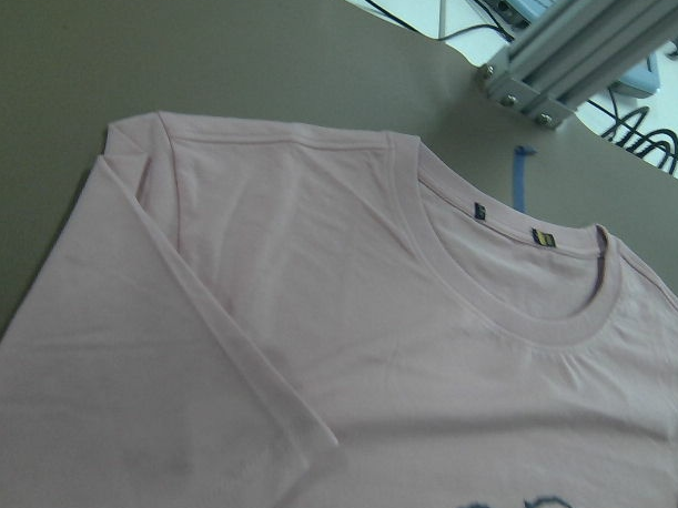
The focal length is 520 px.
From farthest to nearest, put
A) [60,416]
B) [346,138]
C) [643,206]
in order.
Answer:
[643,206]
[346,138]
[60,416]

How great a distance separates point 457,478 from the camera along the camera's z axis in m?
0.243

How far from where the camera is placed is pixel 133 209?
222 millimetres

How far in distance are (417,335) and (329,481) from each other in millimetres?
86

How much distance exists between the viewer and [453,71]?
36.5 cm

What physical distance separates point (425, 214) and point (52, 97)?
0.642ft

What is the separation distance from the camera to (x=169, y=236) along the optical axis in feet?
0.737

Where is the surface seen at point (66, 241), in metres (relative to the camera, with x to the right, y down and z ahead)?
(-0.108, -0.005, 0.204)

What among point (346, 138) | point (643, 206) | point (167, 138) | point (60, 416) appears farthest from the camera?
point (643, 206)

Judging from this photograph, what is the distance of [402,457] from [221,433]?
0.084 meters

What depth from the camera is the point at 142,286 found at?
211mm

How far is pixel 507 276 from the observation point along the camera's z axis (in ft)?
1.020

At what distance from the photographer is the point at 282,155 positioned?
0.270m

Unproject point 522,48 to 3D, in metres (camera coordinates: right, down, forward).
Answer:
(0.120, -0.135, 0.341)

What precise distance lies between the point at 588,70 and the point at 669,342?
196mm

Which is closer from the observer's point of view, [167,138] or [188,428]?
[188,428]

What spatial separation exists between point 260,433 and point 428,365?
0.094 metres

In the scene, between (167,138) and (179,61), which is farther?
(179,61)

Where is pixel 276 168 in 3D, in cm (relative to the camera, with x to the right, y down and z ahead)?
(-3.2, -4.4, 26.5)

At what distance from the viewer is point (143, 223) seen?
222 mm

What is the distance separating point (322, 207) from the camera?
0.268 metres

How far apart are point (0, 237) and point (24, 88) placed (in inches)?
2.79

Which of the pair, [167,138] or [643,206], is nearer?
[167,138]
